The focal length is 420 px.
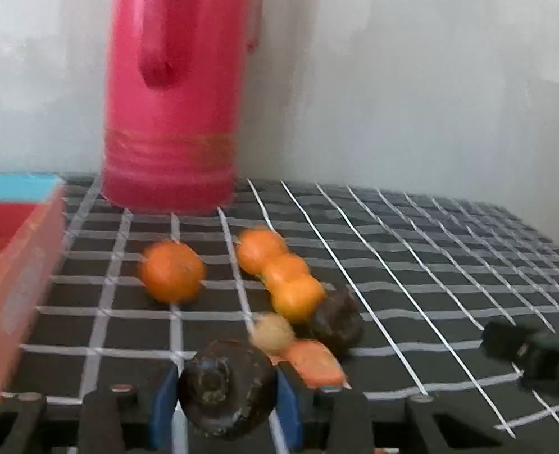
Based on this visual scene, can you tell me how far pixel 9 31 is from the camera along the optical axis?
0.396 meters

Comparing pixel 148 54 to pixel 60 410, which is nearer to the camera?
pixel 60 410

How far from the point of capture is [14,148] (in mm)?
451

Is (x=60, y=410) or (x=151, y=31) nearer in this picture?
(x=60, y=410)

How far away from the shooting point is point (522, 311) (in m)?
0.330

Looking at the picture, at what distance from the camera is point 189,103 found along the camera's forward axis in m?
0.359

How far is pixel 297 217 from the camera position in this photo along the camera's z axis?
434 millimetres

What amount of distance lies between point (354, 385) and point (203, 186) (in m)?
0.248

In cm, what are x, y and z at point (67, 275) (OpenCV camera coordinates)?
(-14.8, 3.2, 26.6)

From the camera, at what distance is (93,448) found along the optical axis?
64mm

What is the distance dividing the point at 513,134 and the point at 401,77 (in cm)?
24.7

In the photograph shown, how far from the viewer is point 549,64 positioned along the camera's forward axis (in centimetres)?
59.7

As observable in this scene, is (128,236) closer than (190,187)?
Yes

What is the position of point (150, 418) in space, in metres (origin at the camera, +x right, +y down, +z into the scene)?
(-0.030, 0.045, 0.088)

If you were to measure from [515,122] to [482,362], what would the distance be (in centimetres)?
52.9

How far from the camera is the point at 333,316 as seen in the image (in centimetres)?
23.1

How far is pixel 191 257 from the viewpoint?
0.841 ft

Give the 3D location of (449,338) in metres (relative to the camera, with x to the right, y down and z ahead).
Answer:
(0.123, 0.076, 0.274)

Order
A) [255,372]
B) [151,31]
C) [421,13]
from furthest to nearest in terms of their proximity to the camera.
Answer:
1. [421,13]
2. [151,31]
3. [255,372]

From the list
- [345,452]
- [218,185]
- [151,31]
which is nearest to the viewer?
[345,452]

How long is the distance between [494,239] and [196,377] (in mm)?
480

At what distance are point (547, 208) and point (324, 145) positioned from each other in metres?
0.498

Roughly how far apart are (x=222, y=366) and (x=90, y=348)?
121 mm
